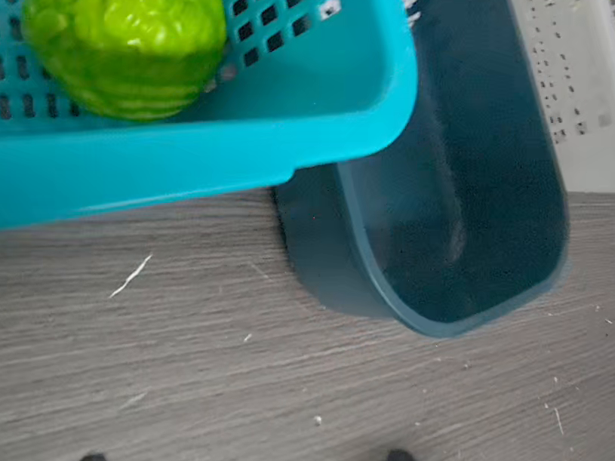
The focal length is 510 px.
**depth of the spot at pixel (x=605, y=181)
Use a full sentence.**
Looking through the camera, the spot at pixel (x=605, y=181) is about 0.308m away.

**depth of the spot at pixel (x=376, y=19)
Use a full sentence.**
Looking through the camera, the spot at pixel (x=376, y=19) is about 0.167m away.

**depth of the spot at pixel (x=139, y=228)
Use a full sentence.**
Looking through the camera, the spot at pixel (x=139, y=228) is about 0.210m away.

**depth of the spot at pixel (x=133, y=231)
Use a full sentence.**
Looking through the camera, the spot at pixel (x=133, y=231) is about 0.208m away.

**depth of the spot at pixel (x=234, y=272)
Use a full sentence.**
Looking through the camera, the spot at pixel (x=234, y=272) is about 0.237m away.

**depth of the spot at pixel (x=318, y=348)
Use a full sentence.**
Looking through the camera, the spot at pixel (x=318, y=348) is about 0.261m away.

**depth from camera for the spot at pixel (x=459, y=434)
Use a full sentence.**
The picture puts the spot at pixel (x=459, y=434) at a depth of 0.315m.

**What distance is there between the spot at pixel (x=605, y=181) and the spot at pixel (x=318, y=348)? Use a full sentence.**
Going straight from the spot at pixel (x=605, y=181) to the spot at pixel (x=318, y=348) covers 0.185m.

